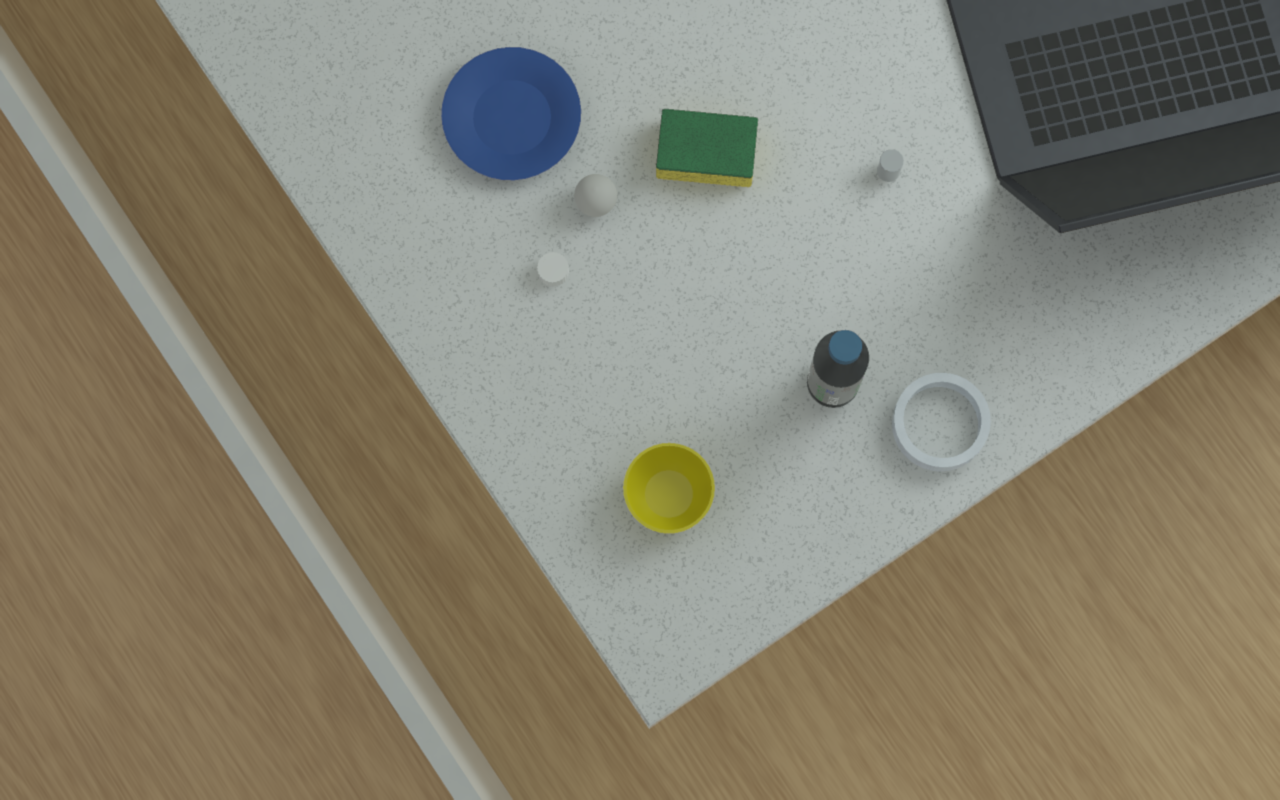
Width of the plate seen at (511, 113) please. Round it.
Answer:
14 cm
How wide does the hand have to open to take the roll of tape seen at (965, 391)? Round it.
Answer:
10 cm
Compute the norm of the vector from the laptop seen at (1124, 101) to the plate seen at (511, 113). Round it.
Answer:
62 cm
Straight-line distance, the cylinder seen at (890, 165) to the roll of tape seen at (965, 391)? Round it.
Answer:
24 cm
